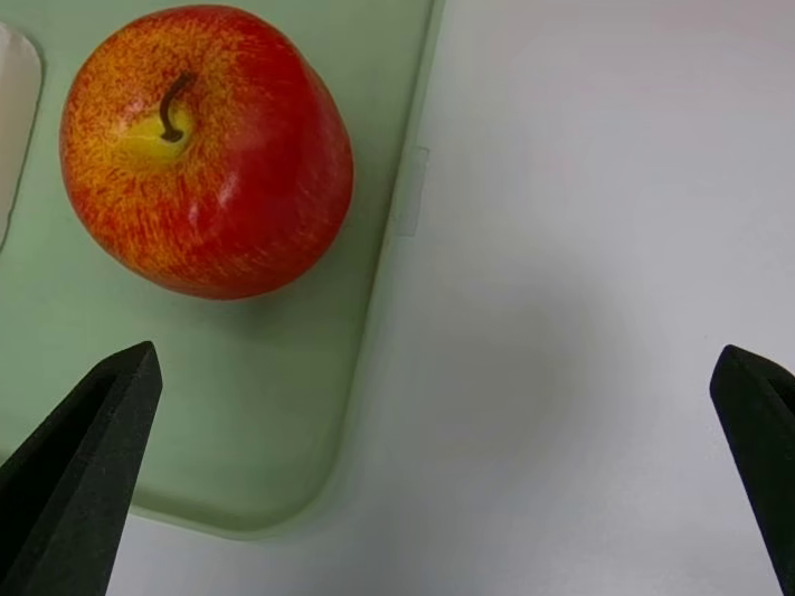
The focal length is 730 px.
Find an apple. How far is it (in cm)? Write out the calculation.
Pixel: (208, 160)
Edges: (109, 36), (300, 275)
Apparent span = √((300 − 109)² + (275 − 36)²) = 306 px
Actual span ≈ 8.0 cm
Depth = focal length × actual span ÷ apparent span = 730 × 8.0 ÷ 306 = 19.1 cm
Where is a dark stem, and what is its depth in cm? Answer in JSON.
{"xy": [172, 132], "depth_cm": 19.2}
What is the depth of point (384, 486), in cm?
23.9
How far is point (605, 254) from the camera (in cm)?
23.2
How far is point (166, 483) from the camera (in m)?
0.252
